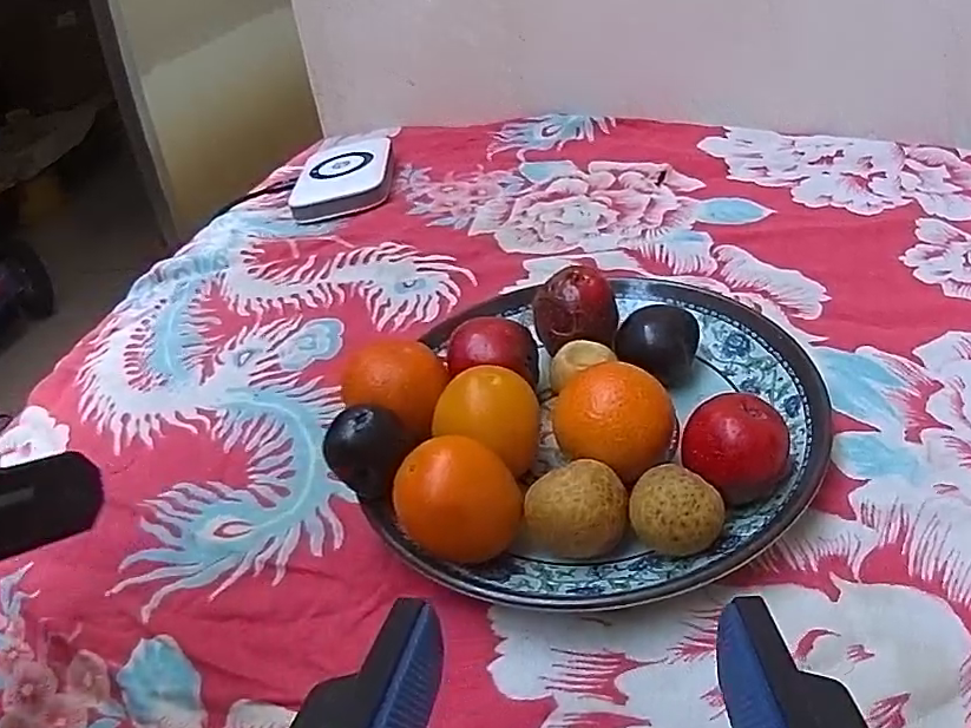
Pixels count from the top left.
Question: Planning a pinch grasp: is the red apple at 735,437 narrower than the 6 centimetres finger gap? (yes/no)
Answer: yes

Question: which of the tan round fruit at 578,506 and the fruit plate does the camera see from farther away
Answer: fruit plate

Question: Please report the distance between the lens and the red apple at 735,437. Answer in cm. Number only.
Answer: 18.3

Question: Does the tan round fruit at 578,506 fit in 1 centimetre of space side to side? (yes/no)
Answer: no

